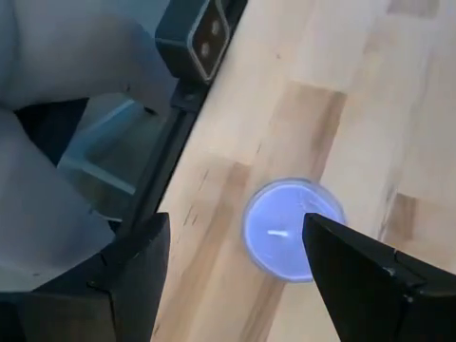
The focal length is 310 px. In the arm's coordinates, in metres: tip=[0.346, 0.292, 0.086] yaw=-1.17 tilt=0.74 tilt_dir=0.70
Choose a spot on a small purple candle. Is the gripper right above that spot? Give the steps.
Small purple candle: at (291, 231)
Going straight down, the gripper lands at: (260, 241)
Gap right in the image ≈ 0.016 m
Gap up in the image ≈ 0.005 m
Image right, in the arm's axes = (cos(yaw), sin(yaw)) = (cos(-1.17), sin(-1.17)) = (0.390, -0.921)
Image up, in the arm's axes = (-sin(yaw), cos(yaw)) = (0.921, 0.390)
Move = gap right · image right + gap up · image up = 0.016 · (0.390, -0.921) + 0.005 · (0.921, 0.390) = (0.011, -0.013) m
New position = tip + move = (0.346, 0.292) + (0.011, -0.013) = (0.357, 0.279) m
Distance to move = √(0.011² + (-0.013)²) = 0.017 m
Lined up (within 0.02 m)? 0.017 < 0.02, so yes
